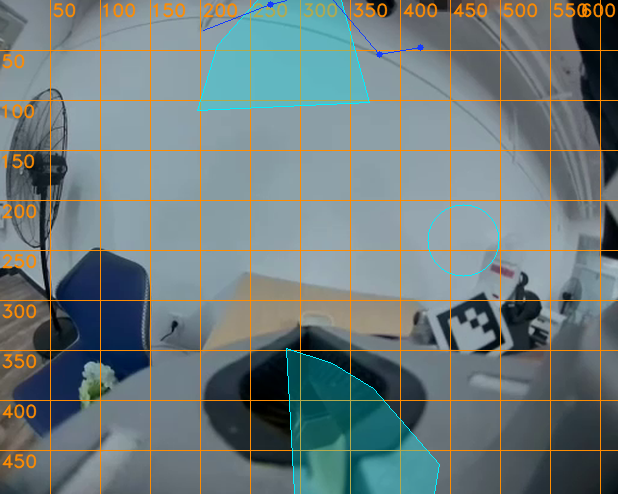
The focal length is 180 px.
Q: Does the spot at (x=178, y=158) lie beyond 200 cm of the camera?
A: No.
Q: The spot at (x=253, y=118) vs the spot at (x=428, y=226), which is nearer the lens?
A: spot at (x=253, y=118)
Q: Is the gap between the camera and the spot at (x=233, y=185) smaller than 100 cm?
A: Yes.
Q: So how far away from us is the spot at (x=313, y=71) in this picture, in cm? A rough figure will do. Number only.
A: 72
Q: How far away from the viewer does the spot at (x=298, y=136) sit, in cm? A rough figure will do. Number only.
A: 78
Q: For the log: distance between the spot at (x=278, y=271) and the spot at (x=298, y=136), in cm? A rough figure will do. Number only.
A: 66
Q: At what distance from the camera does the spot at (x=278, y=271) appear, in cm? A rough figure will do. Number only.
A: 87
